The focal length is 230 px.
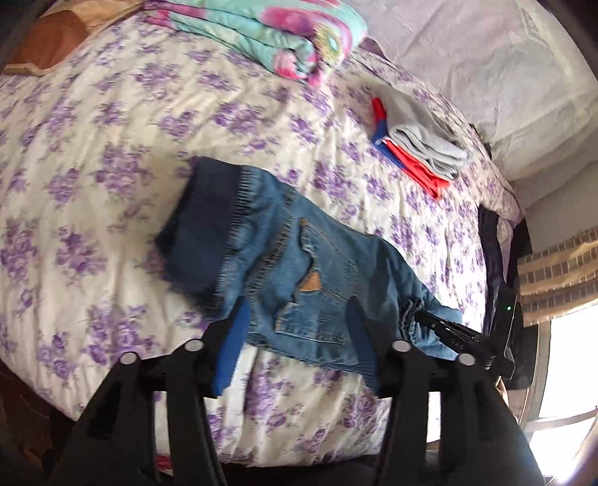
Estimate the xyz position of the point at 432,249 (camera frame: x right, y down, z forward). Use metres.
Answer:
(0.269, 0.008, 0.399)

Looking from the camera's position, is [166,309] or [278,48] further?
[278,48]

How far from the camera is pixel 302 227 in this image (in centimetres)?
21.9

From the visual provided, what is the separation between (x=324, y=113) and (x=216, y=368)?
399 millimetres

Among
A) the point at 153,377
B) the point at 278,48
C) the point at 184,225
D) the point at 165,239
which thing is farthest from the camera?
the point at 278,48

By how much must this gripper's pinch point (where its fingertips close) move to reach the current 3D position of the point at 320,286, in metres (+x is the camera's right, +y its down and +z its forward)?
(0.024, 0.006, 0.099)

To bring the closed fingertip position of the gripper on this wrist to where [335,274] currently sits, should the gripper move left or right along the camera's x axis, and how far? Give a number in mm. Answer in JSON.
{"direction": "right", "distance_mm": 43}

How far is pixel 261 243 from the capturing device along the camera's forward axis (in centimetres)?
18.8

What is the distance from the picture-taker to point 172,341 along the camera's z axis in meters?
0.163

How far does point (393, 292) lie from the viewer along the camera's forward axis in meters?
0.293

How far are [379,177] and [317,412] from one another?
37.7cm

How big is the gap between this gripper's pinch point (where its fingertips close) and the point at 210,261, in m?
0.078

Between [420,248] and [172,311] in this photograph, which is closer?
[172,311]

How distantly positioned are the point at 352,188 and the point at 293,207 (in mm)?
151

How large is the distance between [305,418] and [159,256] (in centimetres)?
22.7

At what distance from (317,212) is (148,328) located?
20.2 cm

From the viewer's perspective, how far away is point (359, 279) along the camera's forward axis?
281 millimetres

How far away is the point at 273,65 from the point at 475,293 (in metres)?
0.714

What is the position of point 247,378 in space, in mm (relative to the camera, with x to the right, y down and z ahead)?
(-47, 127, 190)

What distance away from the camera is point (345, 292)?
26.0cm

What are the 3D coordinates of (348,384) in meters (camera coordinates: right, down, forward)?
(0.062, 0.169, 0.239)

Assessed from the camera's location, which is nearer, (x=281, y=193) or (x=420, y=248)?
(x=281, y=193)

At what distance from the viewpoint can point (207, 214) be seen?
0.168 meters

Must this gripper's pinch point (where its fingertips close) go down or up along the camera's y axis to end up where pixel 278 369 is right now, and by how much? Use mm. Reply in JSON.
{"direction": "down", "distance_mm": 92}

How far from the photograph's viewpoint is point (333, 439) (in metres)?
0.206

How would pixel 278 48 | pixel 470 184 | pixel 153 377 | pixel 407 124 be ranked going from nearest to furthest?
1. pixel 153 377
2. pixel 278 48
3. pixel 407 124
4. pixel 470 184

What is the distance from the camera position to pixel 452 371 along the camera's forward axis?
5.7cm
